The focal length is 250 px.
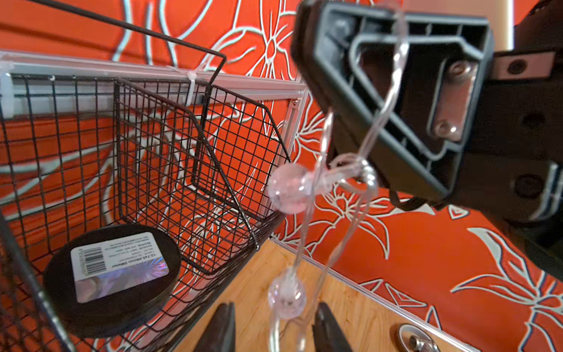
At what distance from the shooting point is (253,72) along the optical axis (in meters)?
0.43

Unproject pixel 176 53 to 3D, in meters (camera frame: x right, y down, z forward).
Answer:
(-0.116, -0.126, 0.269)

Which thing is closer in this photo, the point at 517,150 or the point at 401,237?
the point at 517,150

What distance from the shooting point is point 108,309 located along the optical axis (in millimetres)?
149

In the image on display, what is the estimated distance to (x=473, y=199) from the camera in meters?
0.10

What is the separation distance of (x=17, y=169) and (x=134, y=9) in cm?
15.2

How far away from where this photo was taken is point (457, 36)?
8.0 centimetres

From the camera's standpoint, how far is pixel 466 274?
24.02 inches

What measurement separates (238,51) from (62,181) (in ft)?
0.88

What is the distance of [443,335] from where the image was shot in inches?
25.68

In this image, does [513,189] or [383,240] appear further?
[383,240]

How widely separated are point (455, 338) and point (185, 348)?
0.68 m

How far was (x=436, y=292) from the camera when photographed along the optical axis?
2.131ft

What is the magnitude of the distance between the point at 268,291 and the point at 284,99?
40.2 centimetres

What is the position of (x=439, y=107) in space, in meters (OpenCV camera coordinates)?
(0.057, -0.023, 0.090)

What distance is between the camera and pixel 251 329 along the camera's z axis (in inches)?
18.32

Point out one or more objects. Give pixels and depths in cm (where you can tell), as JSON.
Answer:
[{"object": "labelled black disc", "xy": [109, 278], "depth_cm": 16.3}, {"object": "string lights", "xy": [287, 188]}, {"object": "black wire basket", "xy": [156, 145]}]
